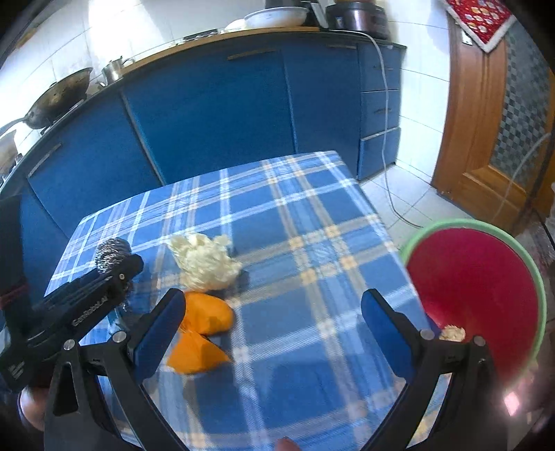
Estimate how far the point at (191, 377) lies from the point at (138, 314) in the physical scene. Give it in inches. Just the number. Answer: 3.6
Estimate how far the point at (374, 73) lies from the point at (218, 72) in the physical scene. Give it in inches. Just the number. Answer: 27.9
Estimate how far the point at (259, 395) lies from the point at (167, 119) in the physical scene. Give it in inches. Just the number. Answer: 23.3
Depth reading at the point at (138, 314)? Give it in inches. Just the number. Answer: 6.8
Next: the point at (374, 73) or the point at (218, 72), which is closer to the camera? Answer: point at (218, 72)
